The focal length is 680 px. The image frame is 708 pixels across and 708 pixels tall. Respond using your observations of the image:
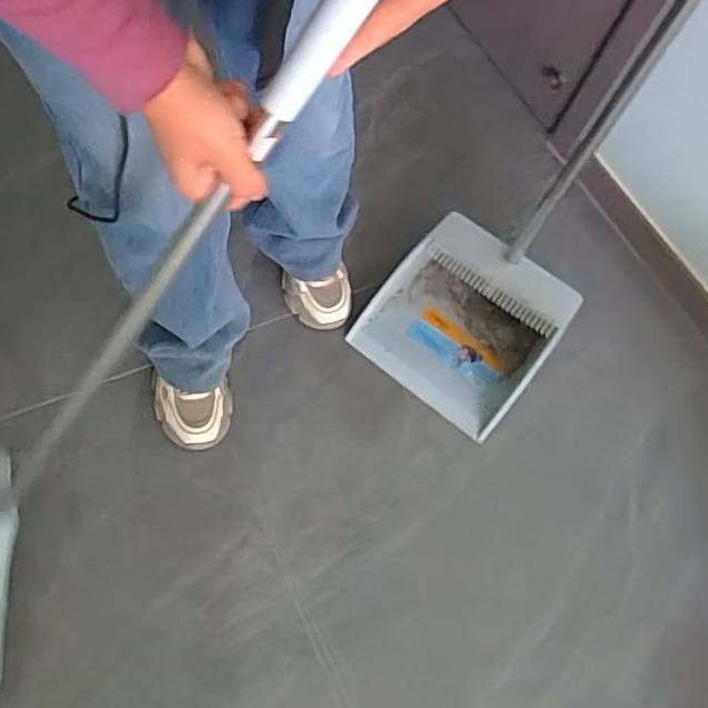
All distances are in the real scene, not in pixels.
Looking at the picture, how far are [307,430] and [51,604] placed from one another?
41.2cm

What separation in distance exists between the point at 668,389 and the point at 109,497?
2.836 feet

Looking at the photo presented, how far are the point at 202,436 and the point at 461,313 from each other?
46.7cm

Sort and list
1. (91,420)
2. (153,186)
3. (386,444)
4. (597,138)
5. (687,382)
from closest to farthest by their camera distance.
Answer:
1. (153,186)
2. (597,138)
3. (91,420)
4. (386,444)
5. (687,382)

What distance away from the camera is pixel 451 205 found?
1.291 meters

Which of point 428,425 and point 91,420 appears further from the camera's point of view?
point 428,425

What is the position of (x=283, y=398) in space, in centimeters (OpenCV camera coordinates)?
(-11.1, 6.3, 103.5)

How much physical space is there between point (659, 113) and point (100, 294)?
3.199 feet

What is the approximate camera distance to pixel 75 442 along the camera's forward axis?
0.914 m

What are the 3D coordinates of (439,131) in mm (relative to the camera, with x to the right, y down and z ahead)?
(159, -432, 1300)

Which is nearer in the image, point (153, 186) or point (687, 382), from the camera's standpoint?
point (153, 186)

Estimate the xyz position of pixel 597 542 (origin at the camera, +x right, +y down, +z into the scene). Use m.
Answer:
(0.333, 0.258, 1.032)

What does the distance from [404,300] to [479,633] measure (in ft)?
1.616

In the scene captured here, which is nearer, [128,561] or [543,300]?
[128,561]

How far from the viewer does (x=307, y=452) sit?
40.00 inches

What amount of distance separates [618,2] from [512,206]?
0.371m

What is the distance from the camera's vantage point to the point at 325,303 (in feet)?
3.449

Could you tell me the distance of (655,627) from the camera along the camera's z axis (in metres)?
1.009

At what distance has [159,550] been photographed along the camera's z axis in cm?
91.3

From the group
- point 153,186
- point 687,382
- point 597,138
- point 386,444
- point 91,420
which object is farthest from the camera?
point 687,382

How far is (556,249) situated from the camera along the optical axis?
121.2 centimetres

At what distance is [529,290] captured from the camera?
1.066 metres

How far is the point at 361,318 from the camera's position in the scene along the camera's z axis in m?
1.086
